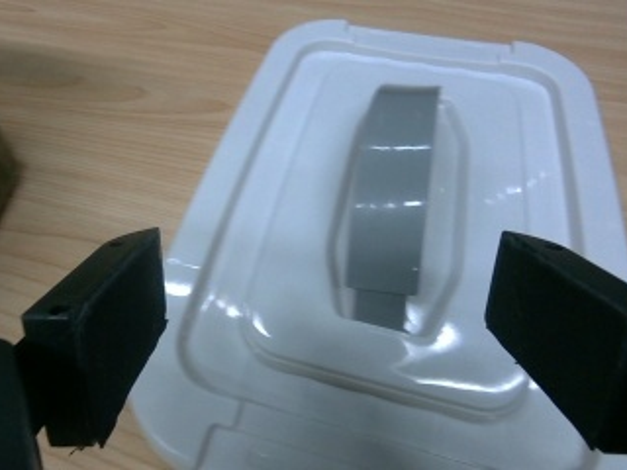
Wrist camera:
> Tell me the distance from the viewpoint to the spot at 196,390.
0.145 metres
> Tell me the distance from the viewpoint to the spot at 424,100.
0.164 metres
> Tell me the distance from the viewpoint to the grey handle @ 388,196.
0.146 metres
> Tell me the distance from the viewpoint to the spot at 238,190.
0.193 metres
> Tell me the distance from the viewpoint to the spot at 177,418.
0.140 metres
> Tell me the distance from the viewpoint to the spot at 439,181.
0.201 metres
